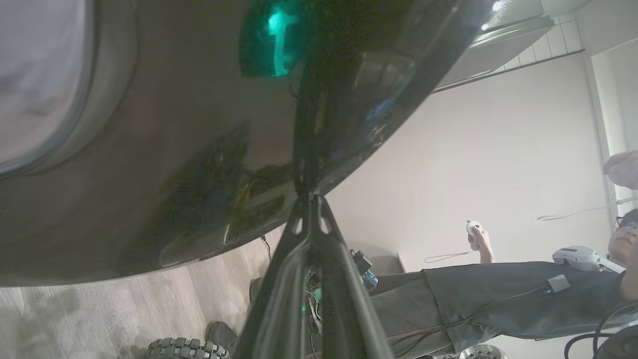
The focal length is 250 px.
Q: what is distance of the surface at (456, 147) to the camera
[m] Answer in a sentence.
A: The distance from the camera to the surface at (456, 147) is 1.670 m.
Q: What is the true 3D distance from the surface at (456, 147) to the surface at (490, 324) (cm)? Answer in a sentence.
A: A straight line from the surface at (456, 147) to the surface at (490, 324) would be 114.9 cm long.
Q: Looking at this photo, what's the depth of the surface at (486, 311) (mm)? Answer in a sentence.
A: The distance from the camera to the surface at (486, 311) is 843 mm.
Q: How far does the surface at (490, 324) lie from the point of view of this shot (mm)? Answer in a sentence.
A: Looking through the camera, the surface at (490, 324) is about 836 mm away.
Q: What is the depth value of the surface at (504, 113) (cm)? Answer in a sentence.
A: The surface at (504, 113) lies at roughly 166.3 cm from the camera.
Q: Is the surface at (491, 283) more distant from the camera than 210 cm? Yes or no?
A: No
